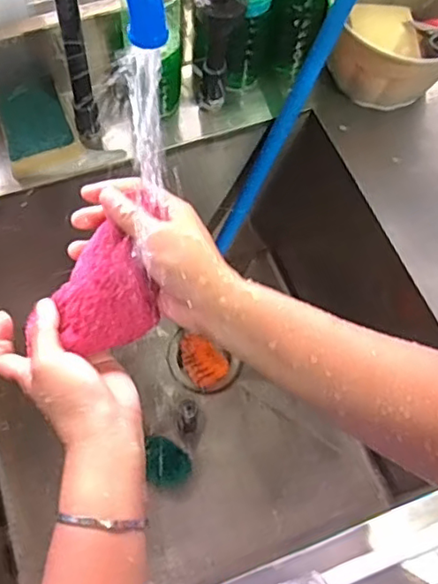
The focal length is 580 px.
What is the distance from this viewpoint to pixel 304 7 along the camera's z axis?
61.8 centimetres

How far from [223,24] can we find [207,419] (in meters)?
0.564

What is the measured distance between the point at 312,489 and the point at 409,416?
532 millimetres

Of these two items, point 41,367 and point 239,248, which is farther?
point 239,248

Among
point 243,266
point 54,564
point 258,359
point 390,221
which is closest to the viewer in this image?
point 54,564

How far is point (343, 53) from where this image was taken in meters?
0.626

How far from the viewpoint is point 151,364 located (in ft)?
3.015

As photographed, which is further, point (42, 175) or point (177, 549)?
point (177, 549)

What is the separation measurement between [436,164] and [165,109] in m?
0.317

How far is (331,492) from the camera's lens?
0.846m

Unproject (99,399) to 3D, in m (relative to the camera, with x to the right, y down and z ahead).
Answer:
(-0.080, 0.071, 0.389)

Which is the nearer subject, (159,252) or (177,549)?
(159,252)

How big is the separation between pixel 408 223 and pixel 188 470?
18.47 inches

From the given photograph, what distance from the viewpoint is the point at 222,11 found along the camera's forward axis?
1.808ft

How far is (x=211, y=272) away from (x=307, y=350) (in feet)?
0.268

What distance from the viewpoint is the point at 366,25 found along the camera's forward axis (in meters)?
0.665

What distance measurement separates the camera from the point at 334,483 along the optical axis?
2.786 ft

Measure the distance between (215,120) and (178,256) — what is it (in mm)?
361

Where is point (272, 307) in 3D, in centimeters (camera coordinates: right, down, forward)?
(3.5, 1.0, 39.2)

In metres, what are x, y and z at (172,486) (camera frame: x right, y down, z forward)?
(-0.067, 0.276, 0.845)

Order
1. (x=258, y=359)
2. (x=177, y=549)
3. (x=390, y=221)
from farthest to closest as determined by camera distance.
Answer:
(x=177, y=549) > (x=390, y=221) > (x=258, y=359)

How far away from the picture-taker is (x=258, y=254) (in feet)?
3.303

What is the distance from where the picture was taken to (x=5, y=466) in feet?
2.747
